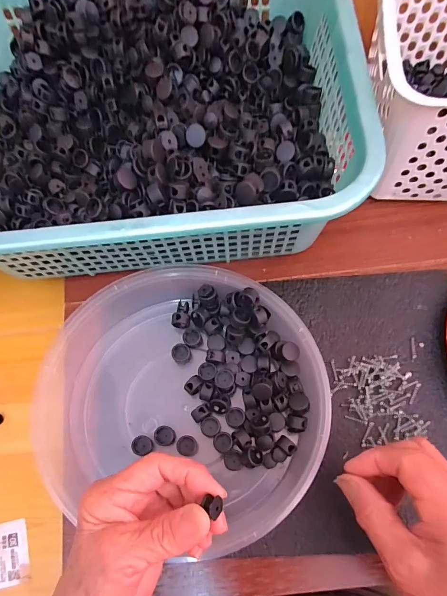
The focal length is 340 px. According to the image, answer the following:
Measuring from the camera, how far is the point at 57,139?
0.385 meters

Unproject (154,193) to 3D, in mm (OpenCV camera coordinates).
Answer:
(-53, -71, 292)

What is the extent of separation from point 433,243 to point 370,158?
0.144 metres

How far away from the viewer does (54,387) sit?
27.3 centimetres

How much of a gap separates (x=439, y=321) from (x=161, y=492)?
11.48 inches

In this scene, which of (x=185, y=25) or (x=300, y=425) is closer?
(x=300, y=425)

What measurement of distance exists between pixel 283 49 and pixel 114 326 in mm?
317

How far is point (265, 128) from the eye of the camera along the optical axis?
0.367 meters

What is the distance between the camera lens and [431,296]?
1.089 feet

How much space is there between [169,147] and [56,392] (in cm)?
22.3

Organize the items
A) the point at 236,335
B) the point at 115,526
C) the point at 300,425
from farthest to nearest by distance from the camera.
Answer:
the point at 236,335
the point at 300,425
the point at 115,526

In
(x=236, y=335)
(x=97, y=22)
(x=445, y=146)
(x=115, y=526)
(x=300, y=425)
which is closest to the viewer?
(x=115, y=526)

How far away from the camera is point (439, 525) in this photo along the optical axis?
0.499 ft

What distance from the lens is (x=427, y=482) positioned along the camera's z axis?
0.165 meters

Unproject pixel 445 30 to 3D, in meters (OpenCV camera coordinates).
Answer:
(0.233, -0.260, 0.437)

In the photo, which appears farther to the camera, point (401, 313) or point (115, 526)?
point (401, 313)

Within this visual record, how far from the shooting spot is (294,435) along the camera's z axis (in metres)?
0.272

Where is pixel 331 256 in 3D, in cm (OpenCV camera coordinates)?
(11.4, -3.4, 37.5)

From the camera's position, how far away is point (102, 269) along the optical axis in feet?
1.168

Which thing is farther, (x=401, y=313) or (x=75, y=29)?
(x=75, y=29)

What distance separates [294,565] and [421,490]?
14.1 cm

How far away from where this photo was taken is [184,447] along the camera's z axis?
10.52 inches

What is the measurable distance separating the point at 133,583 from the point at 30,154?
38.3cm
